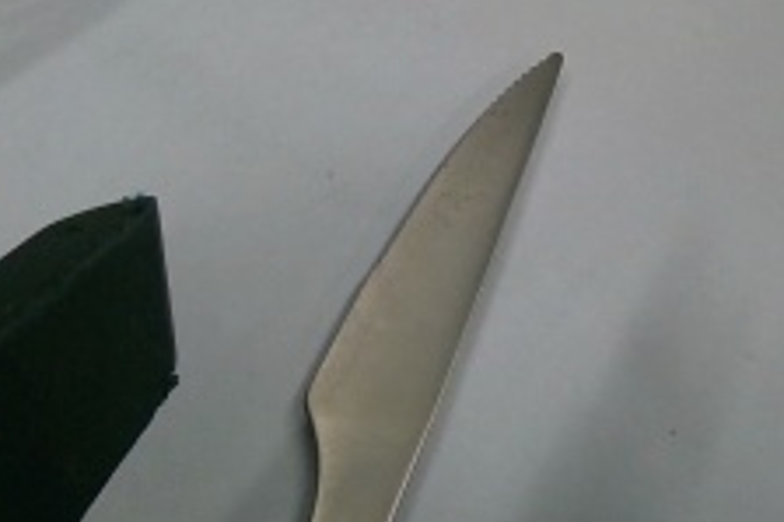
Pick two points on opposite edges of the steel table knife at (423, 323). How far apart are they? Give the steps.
Actual size: about 2.1 cm
Edge pixels: (352, 298), (464, 338)
Apparent size = sqrt((464 - 352)^2 + (338 - 298)^2) = 119 px
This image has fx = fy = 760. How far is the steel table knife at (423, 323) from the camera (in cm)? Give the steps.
Distance = focal length * actual size / apparent size = 760 * 2.1 / 119 = 13.4 cm
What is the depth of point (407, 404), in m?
0.124
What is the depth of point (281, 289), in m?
0.136
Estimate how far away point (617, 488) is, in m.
0.123
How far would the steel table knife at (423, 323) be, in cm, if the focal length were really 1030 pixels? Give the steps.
Distance = focal length * actual size / apparent size = 1030 * 2.1 / 119 = 18.2 cm
